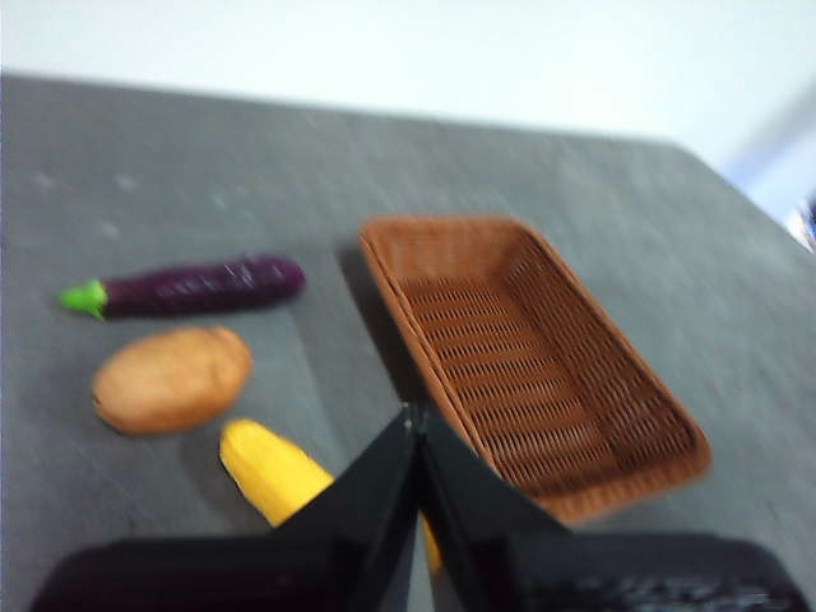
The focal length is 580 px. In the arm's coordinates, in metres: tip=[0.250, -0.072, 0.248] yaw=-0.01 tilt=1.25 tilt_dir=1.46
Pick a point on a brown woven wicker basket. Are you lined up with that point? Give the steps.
Brown woven wicker basket: pixel (536, 364)
Going straight down, the gripper lands: below the picture
Offset right in the picture ≈ 0.180 m
Offset up in the picture ≈ 0.287 m
Picture right, in the arm's axes = (cos(yaw), sin(yaw)) = (cos(-0.01), sin(-0.01)) = (1.000, -0.010)
Picture up, in the arm's axes = (-sin(yaw), cos(yaw)) = (0.010, 1.000)
Move = offset right * picture right + offset up * picture up = 0.180 * (1.000, -0.010) + 0.287 * (0.010, 1.000) = (0.183, 0.285) m
Target = tip + move = (0.250, -0.072) + (0.183, 0.285) = (0.433, 0.213) m
Distance to move = sqrt(0.183^2 + 0.285^2) = 0.339 m
Lined up (within 0.02 m)? 0.339 >= 0.02, so no
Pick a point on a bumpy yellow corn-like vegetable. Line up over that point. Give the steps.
Bumpy yellow corn-like vegetable: pixel (270, 471)
Going straight down, the gripper lands: below the picture
Offset right in the picture ≈ -0.029 m
Offset up in the picture ≈ 0.113 m
Picture right, in the arm's axes = (cos(yaw), sin(yaw)) = (cos(-0.01), sin(-0.01)) = (1.000, -0.010)
Picture up, in the arm's axes = (-sin(yaw), cos(yaw)) = (0.010, 1.000)
Move = offset right * picture right + offset up * picture up = -0.029 * (1.000, -0.010) + 0.113 * (0.010, 1.000) = (-0.028, 0.113) m
Target = tip + move = (0.250, -0.072) + (-0.028, 0.113) = (0.222, 0.041) m
Distance to move = sqrt((-0.028)^2 + 0.113^2) = 0.116 m
Lined up before moving (within 0.02 m)? 0.116 >= 0.02, so no
